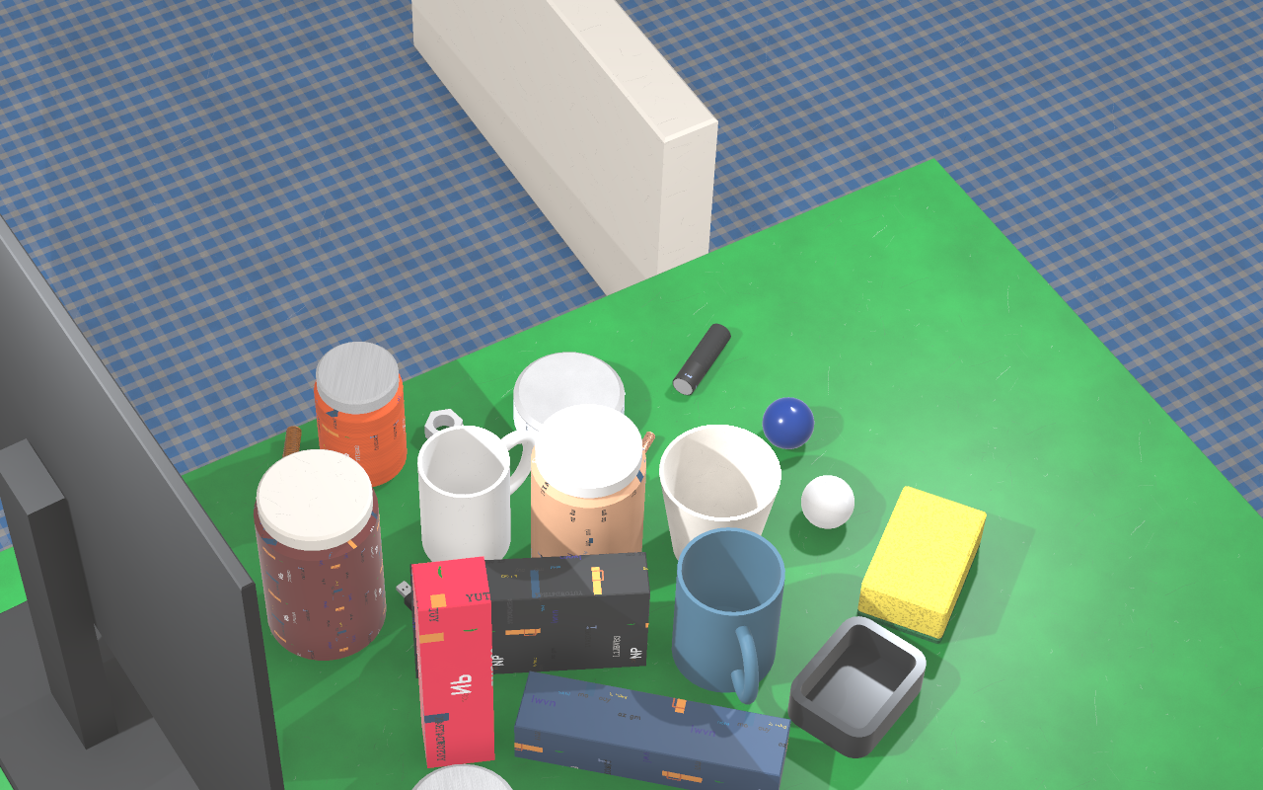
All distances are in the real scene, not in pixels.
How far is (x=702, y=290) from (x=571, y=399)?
0.593 feet

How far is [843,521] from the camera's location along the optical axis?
1941 mm

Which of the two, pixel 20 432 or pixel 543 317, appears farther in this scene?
pixel 543 317

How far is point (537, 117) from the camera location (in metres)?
3.333

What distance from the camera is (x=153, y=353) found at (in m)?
3.283

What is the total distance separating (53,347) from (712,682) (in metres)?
0.602

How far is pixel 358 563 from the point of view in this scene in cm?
179.4

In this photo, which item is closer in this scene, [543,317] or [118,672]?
[118,672]

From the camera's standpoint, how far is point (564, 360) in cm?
201.0

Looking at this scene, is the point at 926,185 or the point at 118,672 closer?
the point at 118,672

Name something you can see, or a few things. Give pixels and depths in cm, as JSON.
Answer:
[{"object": "battery", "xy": [702, 358], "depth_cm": 203.8}, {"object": "box", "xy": [648, 736], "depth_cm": 179.1}]

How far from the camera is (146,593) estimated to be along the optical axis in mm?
1520

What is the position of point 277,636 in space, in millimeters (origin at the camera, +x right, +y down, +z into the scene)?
(-253, 172, 1867)

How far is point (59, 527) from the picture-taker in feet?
5.332

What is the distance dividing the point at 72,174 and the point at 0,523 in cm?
57.8

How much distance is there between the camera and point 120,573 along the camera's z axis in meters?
1.562

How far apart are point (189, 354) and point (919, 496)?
1562mm

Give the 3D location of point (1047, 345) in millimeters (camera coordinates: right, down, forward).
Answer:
(331, -40, 2081)
